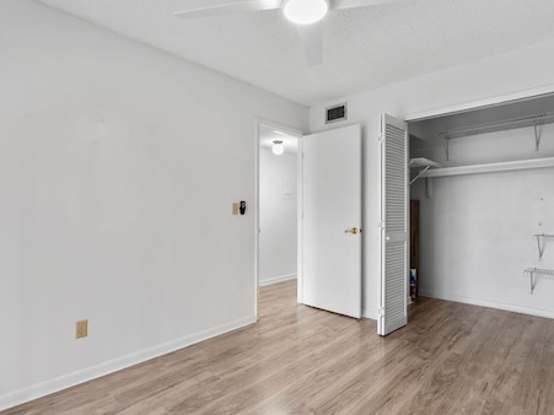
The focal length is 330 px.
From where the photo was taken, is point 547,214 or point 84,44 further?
point 547,214

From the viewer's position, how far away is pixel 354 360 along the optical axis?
2.67 m

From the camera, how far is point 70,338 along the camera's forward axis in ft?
7.41

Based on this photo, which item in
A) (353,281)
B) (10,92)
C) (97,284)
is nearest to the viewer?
(10,92)

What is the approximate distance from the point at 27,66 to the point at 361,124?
307cm

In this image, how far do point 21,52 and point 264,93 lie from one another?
7.28 feet

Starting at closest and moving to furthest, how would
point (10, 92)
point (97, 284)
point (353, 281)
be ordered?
point (10, 92) < point (97, 284) < point (353, 281)

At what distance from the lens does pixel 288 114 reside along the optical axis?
3.99m

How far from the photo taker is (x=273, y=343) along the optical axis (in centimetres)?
300

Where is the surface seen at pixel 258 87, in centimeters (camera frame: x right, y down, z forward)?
(-20, -131, 360)

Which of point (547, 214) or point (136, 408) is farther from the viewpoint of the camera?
point (547, 214)

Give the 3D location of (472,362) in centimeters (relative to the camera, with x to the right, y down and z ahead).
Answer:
(154, 122, 262)

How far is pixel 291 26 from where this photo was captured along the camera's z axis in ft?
7.87

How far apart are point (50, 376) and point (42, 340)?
0.84ft

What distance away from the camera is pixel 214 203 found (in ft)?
10.4

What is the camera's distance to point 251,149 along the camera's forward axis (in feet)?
11.4

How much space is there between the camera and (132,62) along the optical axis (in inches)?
102

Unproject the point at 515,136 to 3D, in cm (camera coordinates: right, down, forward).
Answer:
(290, -86, 403)

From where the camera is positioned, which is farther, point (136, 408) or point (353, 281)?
point (353, 281)

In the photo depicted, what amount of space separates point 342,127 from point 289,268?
2.87 metres

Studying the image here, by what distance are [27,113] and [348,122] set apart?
10.1 ft

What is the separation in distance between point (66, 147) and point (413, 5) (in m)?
2.53

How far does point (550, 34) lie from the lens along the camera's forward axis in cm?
256
